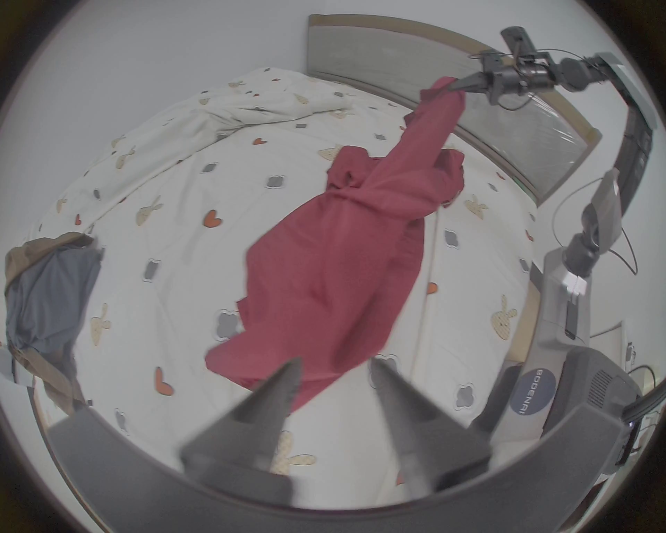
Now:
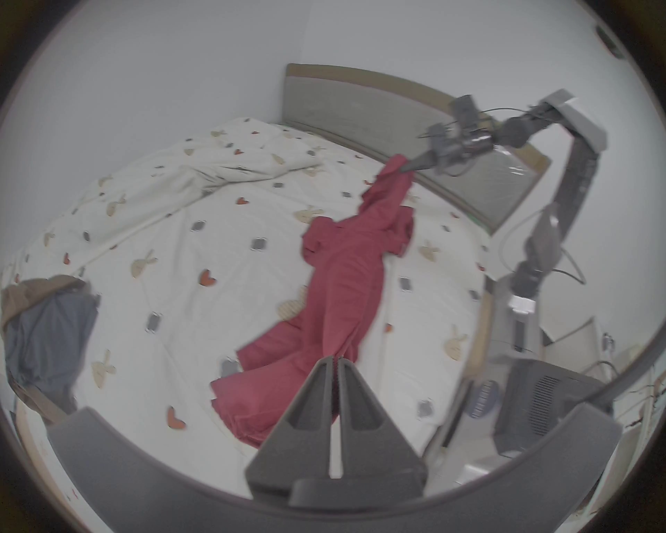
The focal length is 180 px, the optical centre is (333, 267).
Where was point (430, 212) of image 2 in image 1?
[476, 167]
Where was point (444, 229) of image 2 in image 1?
[491, 188]
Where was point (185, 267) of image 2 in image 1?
[190, 209]
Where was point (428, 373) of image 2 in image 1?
[473, 350]
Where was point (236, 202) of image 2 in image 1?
[253, 142]
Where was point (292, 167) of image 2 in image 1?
[318, 109]
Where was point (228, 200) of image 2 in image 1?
[244, 141]
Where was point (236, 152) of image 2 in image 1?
[255, 95]
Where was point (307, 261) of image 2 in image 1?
[333, 199]
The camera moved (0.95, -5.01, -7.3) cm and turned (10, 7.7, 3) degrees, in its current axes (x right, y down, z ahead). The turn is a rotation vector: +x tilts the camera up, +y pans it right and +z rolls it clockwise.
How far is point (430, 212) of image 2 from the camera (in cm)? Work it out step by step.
In image 1: (476, 167)
Lens distortion: too large to triangulate
Estimated depth ≈ 62.8 cm
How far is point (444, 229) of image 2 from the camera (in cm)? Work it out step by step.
In image 1: (491, 188)
Lens distortion: too large to triangulate
Estimated depth ≈ 57.9 cm
